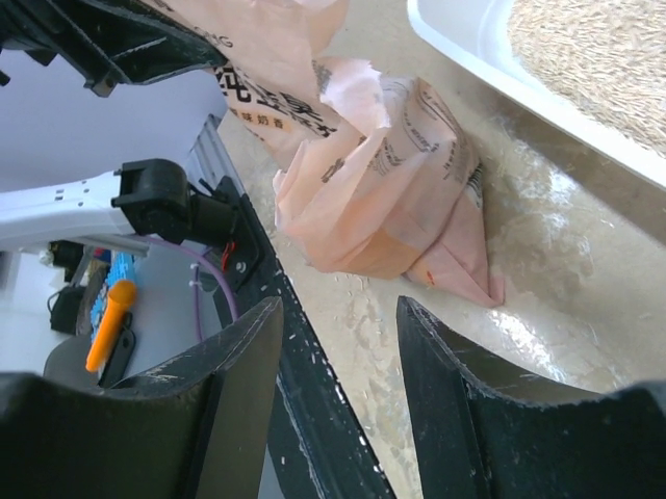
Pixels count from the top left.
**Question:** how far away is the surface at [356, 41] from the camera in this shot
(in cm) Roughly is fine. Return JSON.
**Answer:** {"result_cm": 47}

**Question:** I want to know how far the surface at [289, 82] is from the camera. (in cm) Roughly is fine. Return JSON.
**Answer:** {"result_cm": 20}

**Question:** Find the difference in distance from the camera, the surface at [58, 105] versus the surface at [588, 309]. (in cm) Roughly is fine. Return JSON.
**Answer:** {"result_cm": 40}

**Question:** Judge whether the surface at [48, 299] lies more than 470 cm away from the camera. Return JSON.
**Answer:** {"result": false}

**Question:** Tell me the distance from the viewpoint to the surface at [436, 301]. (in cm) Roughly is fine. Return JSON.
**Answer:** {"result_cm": 31}

